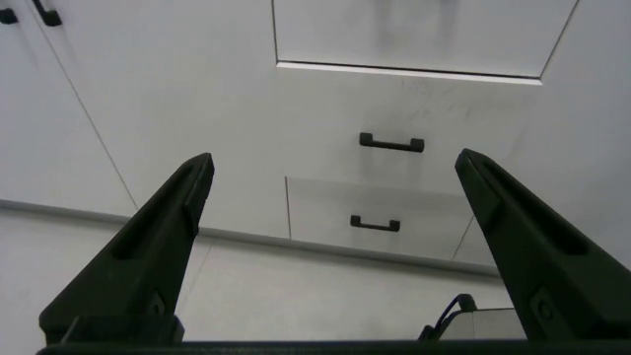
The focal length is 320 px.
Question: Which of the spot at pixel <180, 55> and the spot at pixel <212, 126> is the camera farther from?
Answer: The spot at pixel <212, 126>.

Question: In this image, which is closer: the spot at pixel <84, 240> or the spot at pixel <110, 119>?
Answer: The spot at pixel <110, 119>.

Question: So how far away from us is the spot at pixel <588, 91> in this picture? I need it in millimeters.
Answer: 443mm.

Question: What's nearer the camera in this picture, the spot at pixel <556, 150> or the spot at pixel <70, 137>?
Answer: The spot at pixel <556, 150>.

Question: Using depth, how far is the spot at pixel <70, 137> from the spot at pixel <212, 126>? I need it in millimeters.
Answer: 338mm.

